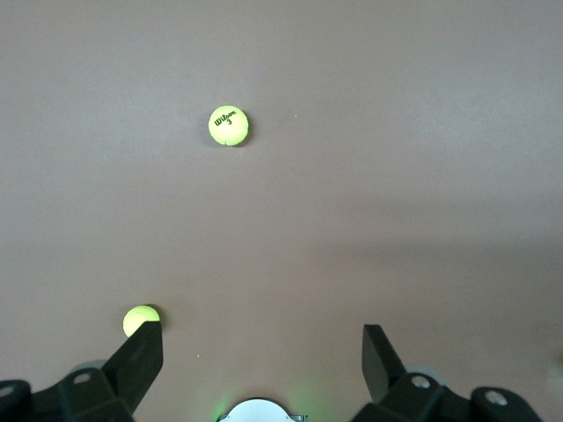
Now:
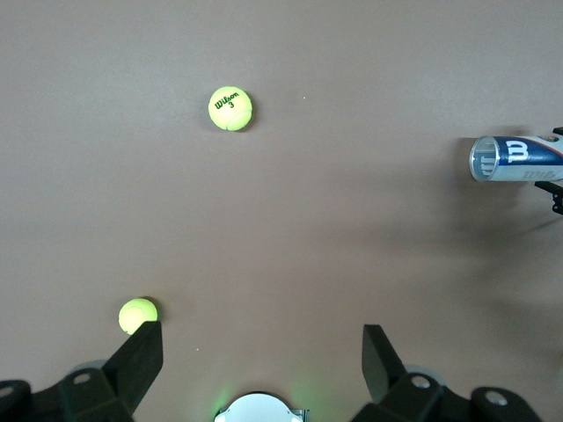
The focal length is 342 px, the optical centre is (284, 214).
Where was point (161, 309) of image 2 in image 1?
[163, 316]
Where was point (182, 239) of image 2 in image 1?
[184, 248]
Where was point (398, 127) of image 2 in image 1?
[384, 140]
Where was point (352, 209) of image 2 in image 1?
[343, 217]
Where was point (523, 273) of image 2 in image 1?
[508, 276]
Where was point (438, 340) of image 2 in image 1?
[430, 343]
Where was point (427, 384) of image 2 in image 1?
on the gripper
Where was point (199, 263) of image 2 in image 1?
[200, 271]
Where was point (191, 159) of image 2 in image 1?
[192, 173]
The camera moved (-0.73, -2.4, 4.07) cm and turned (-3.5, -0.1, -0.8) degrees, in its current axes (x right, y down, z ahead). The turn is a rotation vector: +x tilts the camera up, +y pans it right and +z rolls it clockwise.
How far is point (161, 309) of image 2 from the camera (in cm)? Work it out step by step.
Match in image 1: (163, 316)
Lens distortion: small
With the camera's turn undone = (163, 316) rotated by (3.5, 0.1, 0.8) degrees = (164, 292)
Disparity in y = 292 − 309 = -17 px
Pixels from centre = 292 − 214 = 78 px
Depth = (focal length × move down − pixels from centre × move ahead) / disparity = (342 × (-2.4) − 78 × 4.07) / (-17) = (-820.8 − 317.46) / (-17) = -1138.26 / (-17) = 67.0 cm
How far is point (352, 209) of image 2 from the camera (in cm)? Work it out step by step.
Match in image 1: (343, 217)
Lens distortion: small
With the camera's turn undone = (343, 217) rotated by (3.5, 0.1, 0.8) degrees = (344, 197)
Disparity in y = 197 − 209 = -12 px
Pixels from centre = 197 − 214 = -17 px
Depth = (focal length × move down − pixels from centre × move ahead) / disparity = (342 × (-2.4) − (-17) × 4.07) / (-12) = (-820.8 − (-69.19)) / (-12) = -751.61 / (-12) = 62.6 cm
